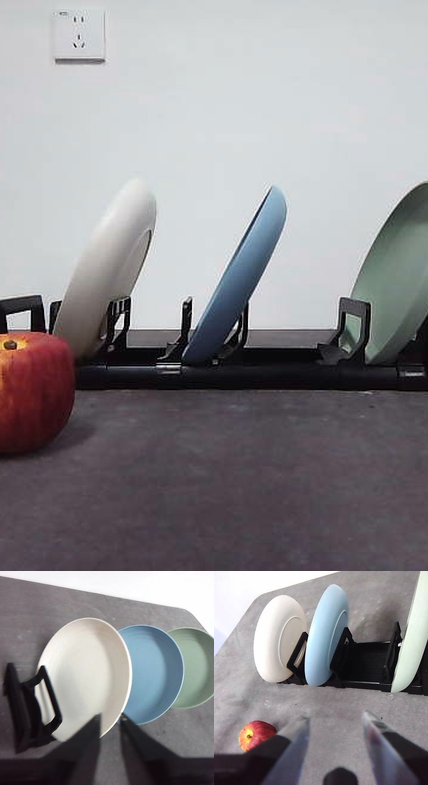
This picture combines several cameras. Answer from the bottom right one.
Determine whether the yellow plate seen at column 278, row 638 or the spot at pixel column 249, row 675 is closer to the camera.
yellow plate seen at column 278, row 638
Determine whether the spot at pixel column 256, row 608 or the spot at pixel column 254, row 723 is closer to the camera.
spot at pixel column 254, row 723
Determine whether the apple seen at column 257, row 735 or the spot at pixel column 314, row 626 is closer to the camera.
spot at pixel column 314, row 626
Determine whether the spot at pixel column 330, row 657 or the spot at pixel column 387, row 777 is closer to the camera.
spot at pixel column 387, row 777
